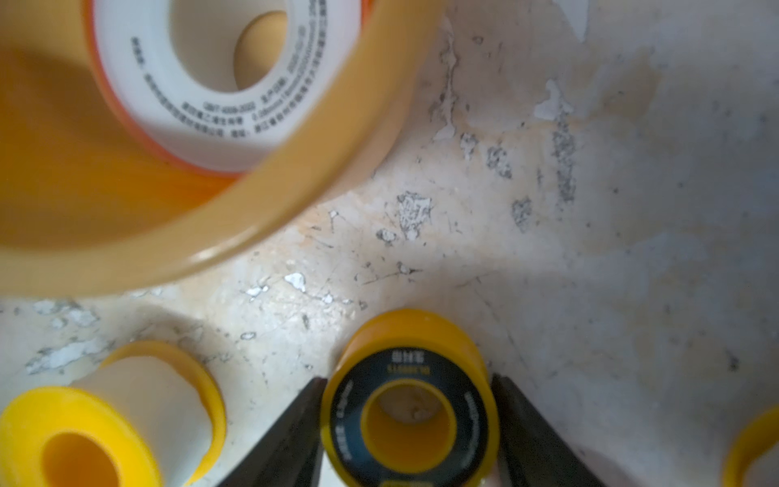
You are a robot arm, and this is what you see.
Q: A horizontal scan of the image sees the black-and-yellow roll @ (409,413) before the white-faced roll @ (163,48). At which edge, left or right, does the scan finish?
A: Left.
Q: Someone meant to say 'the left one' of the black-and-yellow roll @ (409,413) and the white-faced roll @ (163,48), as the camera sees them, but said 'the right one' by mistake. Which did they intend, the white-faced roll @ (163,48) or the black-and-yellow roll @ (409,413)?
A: The white-faced roll.
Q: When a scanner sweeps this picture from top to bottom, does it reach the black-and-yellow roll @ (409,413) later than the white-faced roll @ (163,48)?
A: Yes.
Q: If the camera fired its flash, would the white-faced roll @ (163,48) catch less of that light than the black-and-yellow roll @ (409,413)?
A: No.
